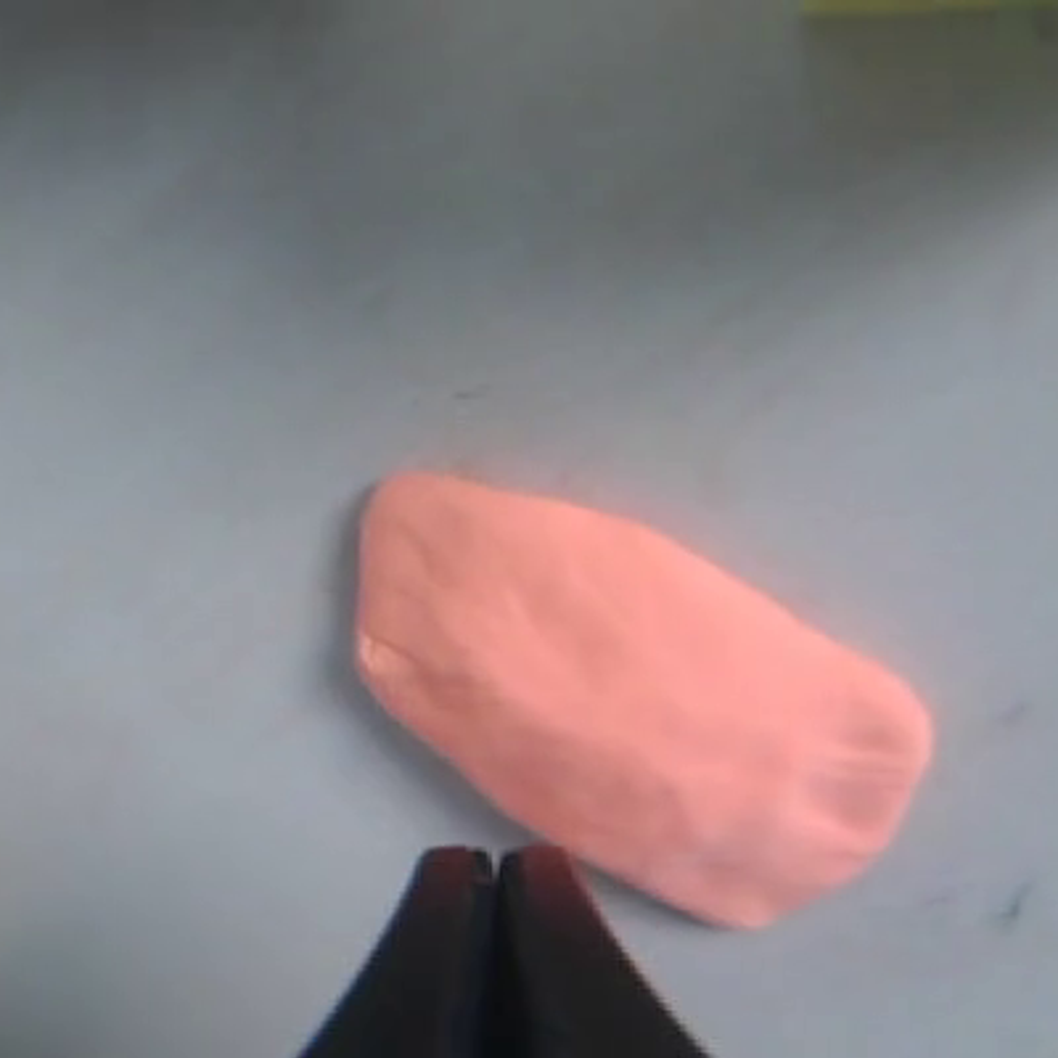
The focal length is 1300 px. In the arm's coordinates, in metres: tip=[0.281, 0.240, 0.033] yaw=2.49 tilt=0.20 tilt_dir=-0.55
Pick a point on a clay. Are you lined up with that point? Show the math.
Clay: at (630, 699)
Spot straight below the gripper: (555, 749)
Error right in the picture ≈ 0.009 m
Error up in the picture ≈ 0.007 m
Picture right, in the arm's axes = (cos(yaw), sin(yaw)) = (cos(2.49), sin(2.49)) = (-0.795, 0.606)
Picture up, in the arm's axes = (-sin(yaw), cos(yaw)) = (-0.606, -0.795)
Move = error right · picture right + error up · picture up = 0.009 · (-0.795, 0.606) + 0.007 · (-0.606, -0.795) = (-0.011, 0.000) m
Target = tip + move = (0.281, 0.240) + (-0.011, 0.000) = (0.270, 0.240) m
Length of the move = √((-0.011)² + 0.000²) = 0.011 m
Lined up (within 0.02 m)? 0.011 < 0.02, so yes
